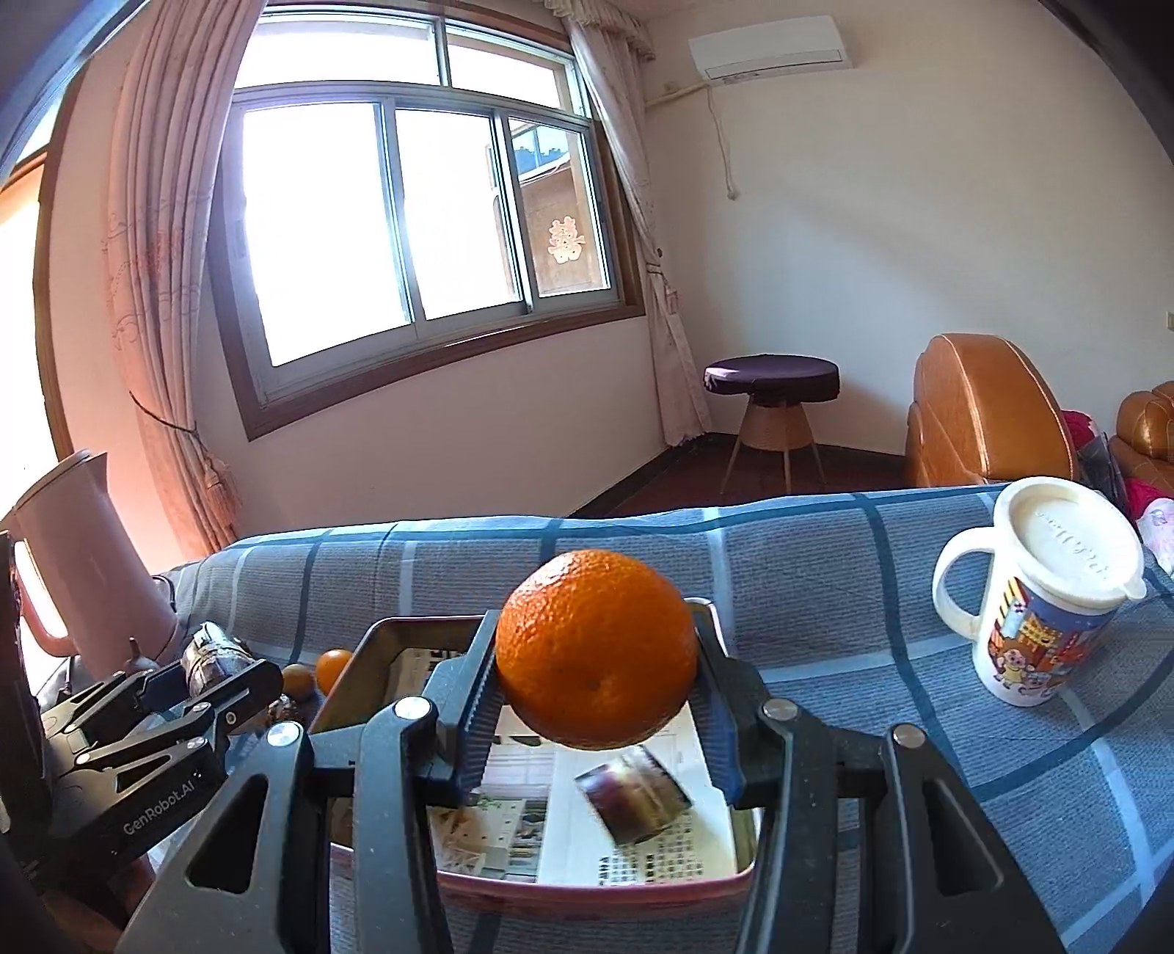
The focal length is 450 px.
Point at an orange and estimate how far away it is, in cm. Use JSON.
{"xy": [596, 641], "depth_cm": 9.0}
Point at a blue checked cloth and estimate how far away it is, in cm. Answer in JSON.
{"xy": [817, 588], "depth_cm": 23.7}
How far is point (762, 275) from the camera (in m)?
1.985
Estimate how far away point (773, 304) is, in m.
2.030
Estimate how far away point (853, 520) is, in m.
0.245
